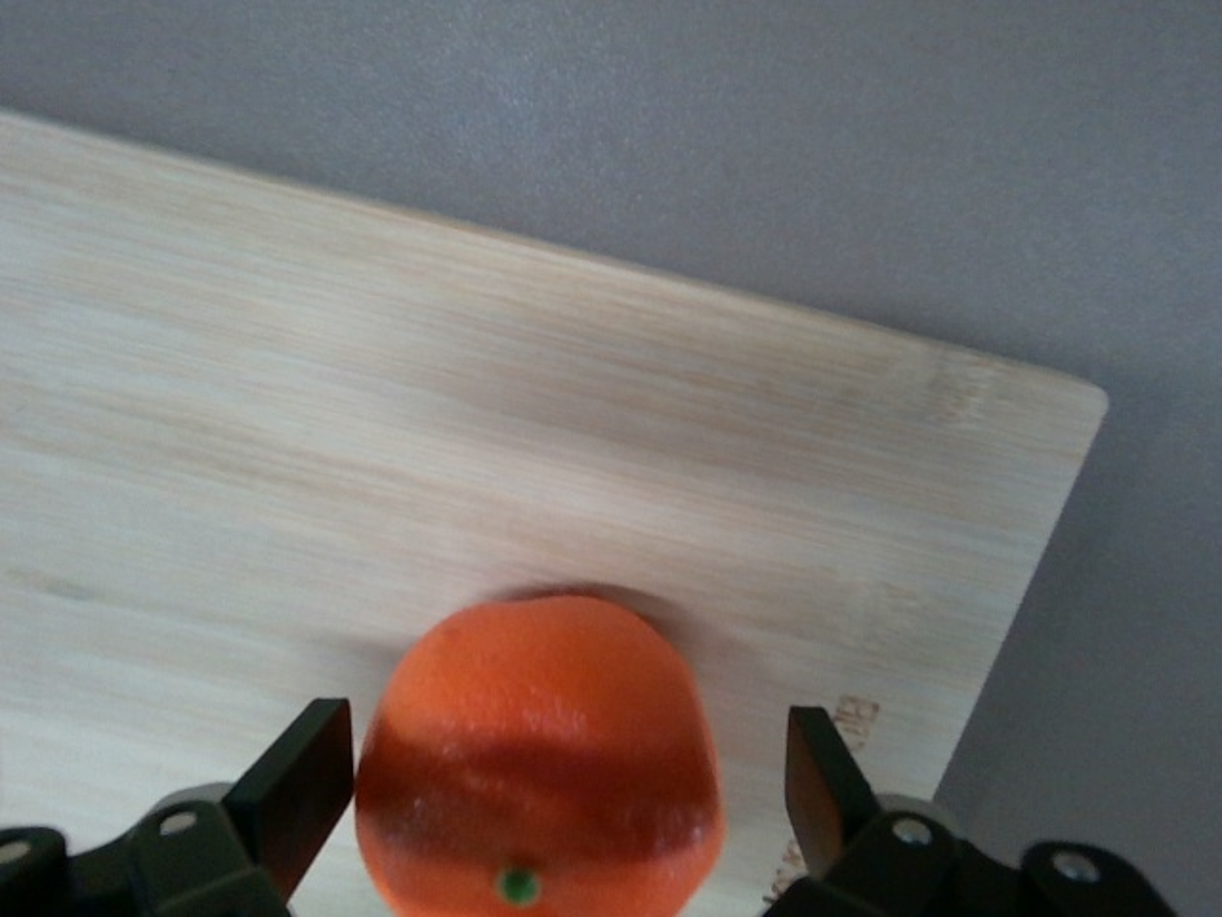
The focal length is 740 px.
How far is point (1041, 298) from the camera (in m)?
0.16
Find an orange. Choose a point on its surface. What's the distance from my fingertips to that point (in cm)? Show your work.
Where the fingertips would meet: at (570, 746), depth: about 16.4 cm
Orange: at (535, 709), depth: about 13.3 cm
Forward = object depth - fingertip depth = 13.3 - 16.4 = -3.1 cm
Right of the fingertips: about -0.4 cm
Down from the fingertips: about -1.8 cm
Total distance = sqrt(forward^2 + right^2 + down^2) = sqrt((-3.1)^2 + (-0.4)^2 + (-1.8)^2) = 3.6 cm
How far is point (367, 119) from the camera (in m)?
0.16
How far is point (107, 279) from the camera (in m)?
0.16
